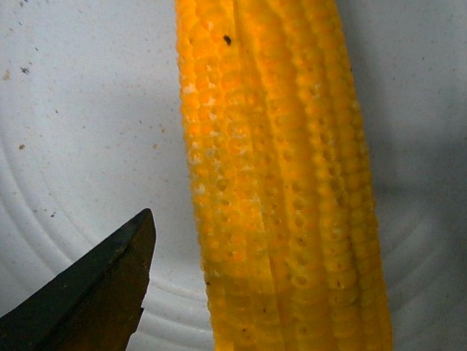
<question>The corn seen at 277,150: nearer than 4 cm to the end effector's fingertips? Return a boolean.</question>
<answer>True</answer>
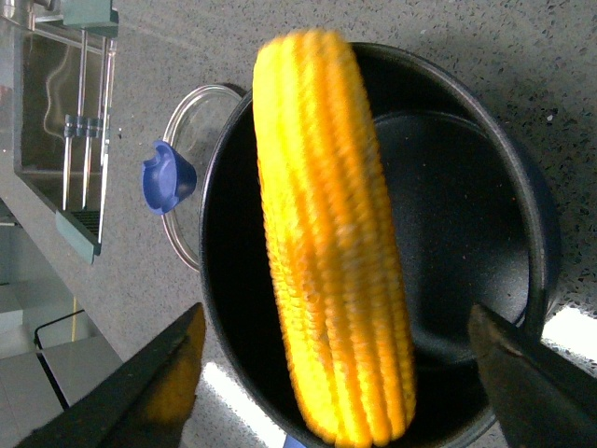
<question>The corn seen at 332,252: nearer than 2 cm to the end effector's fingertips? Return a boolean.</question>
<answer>False</answer>
